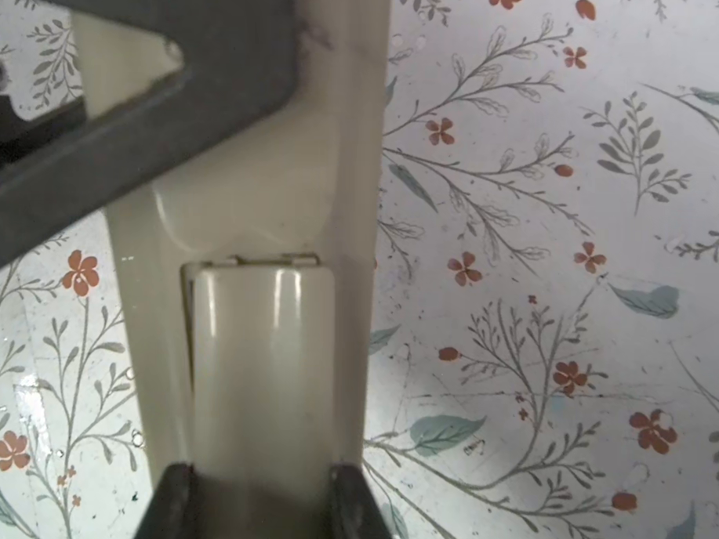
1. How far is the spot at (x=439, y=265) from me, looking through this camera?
Around 251 mm
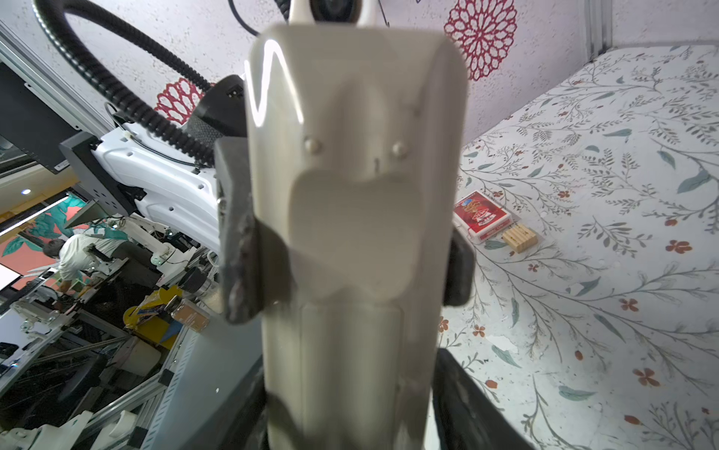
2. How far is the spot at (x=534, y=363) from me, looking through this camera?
Around 254 mm
